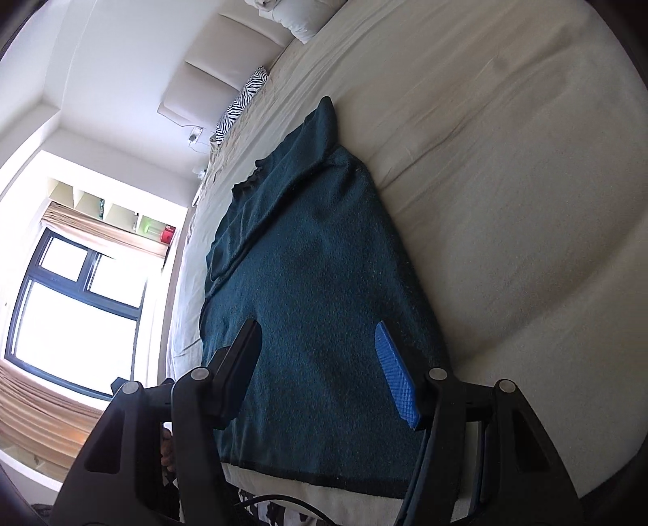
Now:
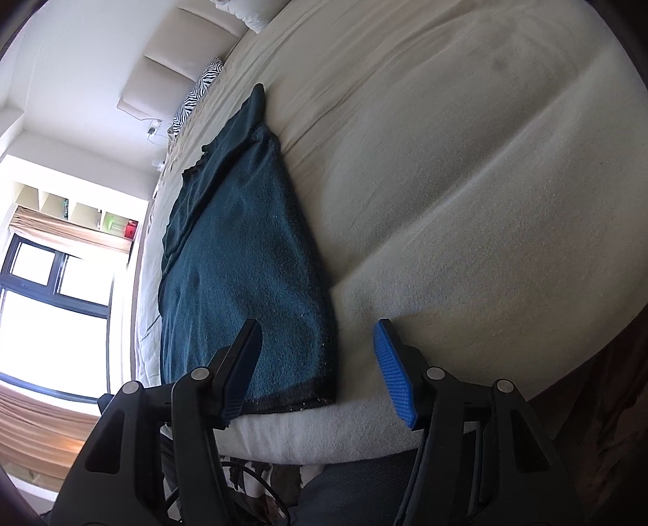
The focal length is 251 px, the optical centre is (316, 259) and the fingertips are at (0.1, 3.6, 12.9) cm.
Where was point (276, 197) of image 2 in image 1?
[379, 248]
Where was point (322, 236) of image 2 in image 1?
[447, 312]
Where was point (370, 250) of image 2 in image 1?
[506, 339]
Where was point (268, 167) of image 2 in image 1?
[365, 206]
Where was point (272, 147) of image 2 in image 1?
[363, 178]
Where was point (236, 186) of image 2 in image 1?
[311, 218]
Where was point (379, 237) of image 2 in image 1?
[518, 323]
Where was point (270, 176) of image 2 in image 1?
[369, 219]
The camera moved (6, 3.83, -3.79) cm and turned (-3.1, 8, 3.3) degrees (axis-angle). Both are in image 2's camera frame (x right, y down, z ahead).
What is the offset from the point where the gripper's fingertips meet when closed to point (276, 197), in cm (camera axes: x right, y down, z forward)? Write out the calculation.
Match in image 1: (379, 248)
Lens distortion: small
Without the rotation = (379, 248) rotated by (3.1, -8, -3.3) degrees = (342, 232)
Disparity in x = 342 − 276 = 66 px
Pixels from centre = 342 − 316 = 26 px
Depth = (focal length × move right − pixels from centre × move ahead) ÷ disparity = (251 × 6 − 26 × (-3.79)) ÷ 66 = (1506 − (-98.54)) ÷ 66 = 1604.54 ÷ 66 = 24.3 cm
Right of the camera ≈ -4.1 cm
Down from the camera ≈ -6.2 cm
Offset = (right, down, depth) − fingertips = (-4.1, -6.2, 24.3) − (0.1, 3.6, 12.9) = (-4.2, -9.8, 11.4) cm
Between the fingers? no
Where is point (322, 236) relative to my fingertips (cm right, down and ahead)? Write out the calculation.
Match in image 1: (447, 312)
Lens distortion: too large to triangulate
Depth ≈ 18.9 cm
Right of the camera = (x − centre x) × depth ÷ focal length = (322 − 316) × 18.9 ÷ 251 = 0.5 cm
Down from the camera = (y − centre y) × depth ÷ focal length = (236 − 259) × 18.9 ÷ 251 = -1.7 cm
Offset = (right, down, depth) − fingertips = (0.5, -1.7, 18.9) − (0.1, 3.6, 12.9) = (0.4, -5.3, 6.0) cm
Between the fingers? no
